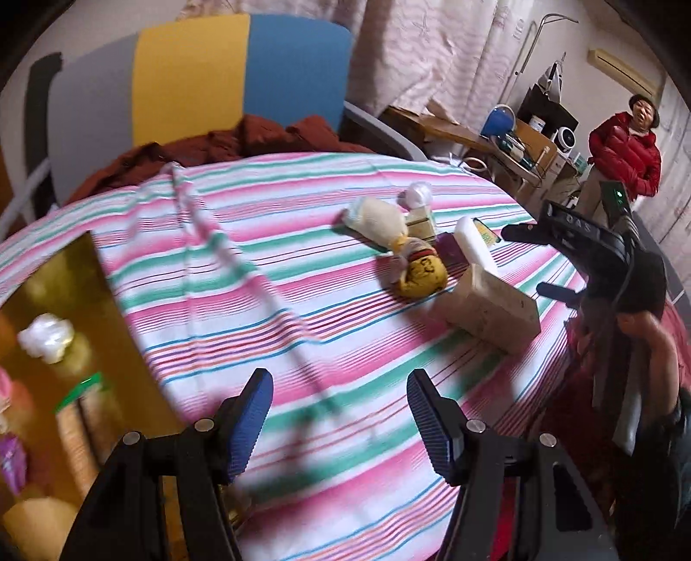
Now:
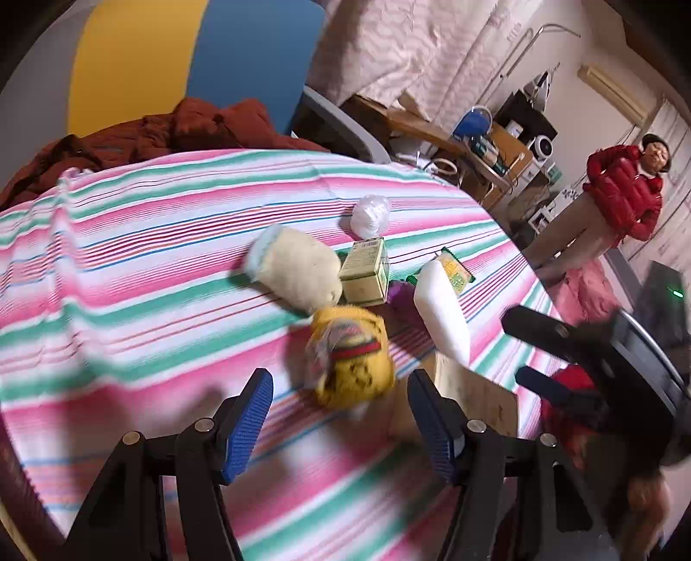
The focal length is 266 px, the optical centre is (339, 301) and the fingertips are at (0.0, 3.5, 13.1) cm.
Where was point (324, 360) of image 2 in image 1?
[404, 261]
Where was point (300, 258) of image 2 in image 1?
[381, 211]
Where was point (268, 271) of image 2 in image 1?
[361, 219]
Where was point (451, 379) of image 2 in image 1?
[483, 276]
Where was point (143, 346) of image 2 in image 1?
[279, 262]
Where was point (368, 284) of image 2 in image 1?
[424, 227]
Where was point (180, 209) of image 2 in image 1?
[283, 190]
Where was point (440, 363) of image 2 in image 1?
[474, 267]
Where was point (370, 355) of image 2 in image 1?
[432, 256]
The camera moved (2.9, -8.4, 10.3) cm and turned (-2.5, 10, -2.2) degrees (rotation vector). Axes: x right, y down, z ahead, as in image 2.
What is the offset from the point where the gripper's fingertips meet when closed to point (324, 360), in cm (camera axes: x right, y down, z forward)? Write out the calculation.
In image 1: (404, 261)
Lens distortion: small
With the camera's turn undone = (404, 261) rotated by (2.5, -10, 2.2) degrees = (358, 252)
Parallax in y = 252 - 360 = -108 px
Pixels from centre = 252 - 301 = -49 px
Depth = (focal length × move down - pixels from centre × move ahead) / parallax = (266 × (-8.4) - (-49) × 10.3) / (-108) = (-2234.4 - (-504.7)) / (-108) = -1729.7 / (-108) = 16.0 cm
Right of the camera = (x - centre x) × depth / focal length = (324 - 339) × 16.0 / 266 = -0.9 cm
Down from the camera = (y - centre y) × depth / focal length = (360 - 301) × 16.0 / 266 = 3.5 cm
Offset = (right, down, depth) - fingertips = (-0.9, 3.5, 16.0) - (0.0, 3.5, 13.1) = (-0.9, 0.0, 2.9) cm
Between the fingers? no
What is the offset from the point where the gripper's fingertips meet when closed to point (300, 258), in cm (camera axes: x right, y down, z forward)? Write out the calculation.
In image 1: (381, 211)
Lens distortion: too large to triangulate
Depth ≈ 19.2 cm
Right of the camera = (x - centre x) × depth / focal length = (300 - 339) × 19.2 / 266 = -2.8 cm
Down from the camera = (y - centre y) × depth / focal length = (258 - 301) × 19.2 / 266 = -3.1 cm
Offset = (right, down, depth) - fingertips = (-2.8, -3.1, 19.2) - (0.0, 3.5, 13.1) = (-2.8, -6.6, 6.1) cm
Between the fingers? no
